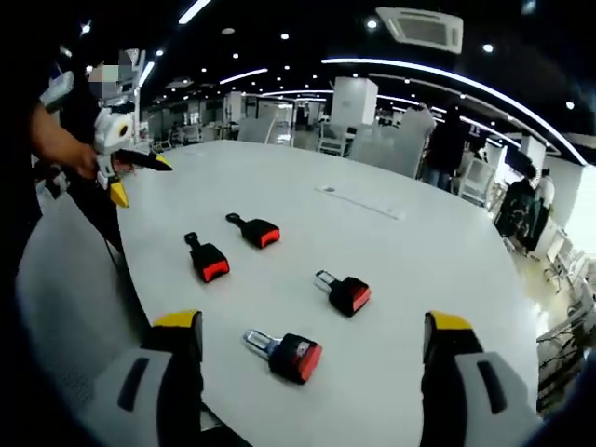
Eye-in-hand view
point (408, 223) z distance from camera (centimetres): 44.6
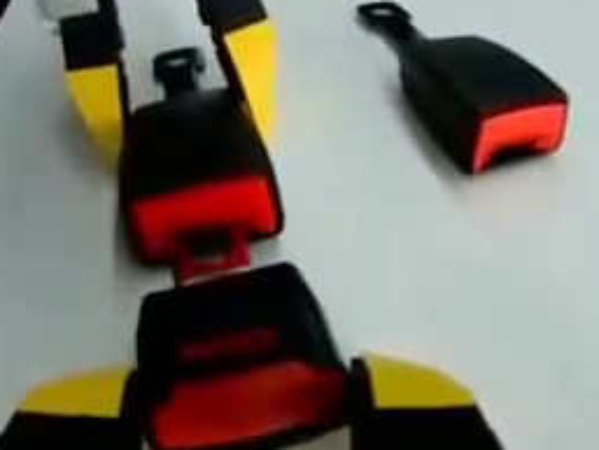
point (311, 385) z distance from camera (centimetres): 11.2
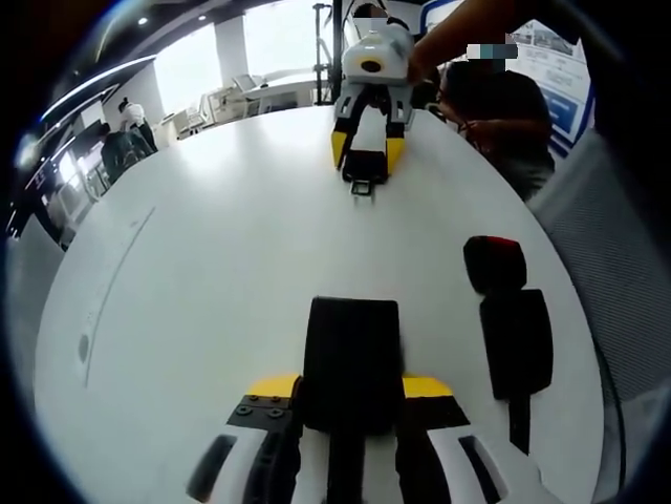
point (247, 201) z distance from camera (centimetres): 23.6
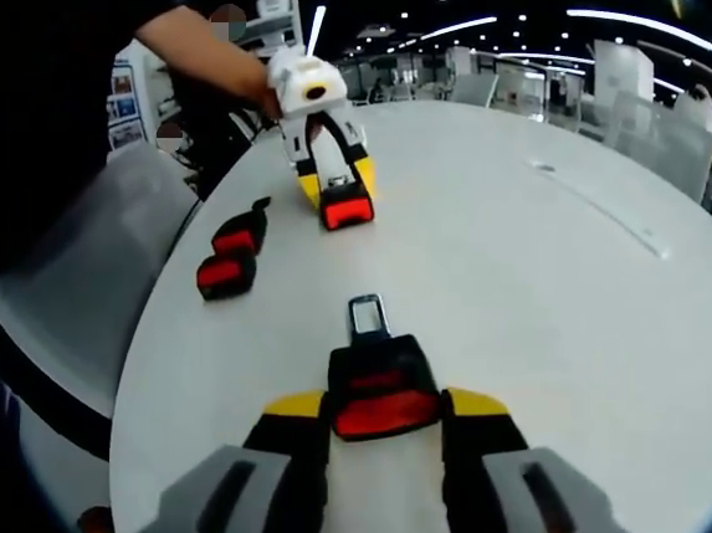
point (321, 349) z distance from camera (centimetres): 16.1
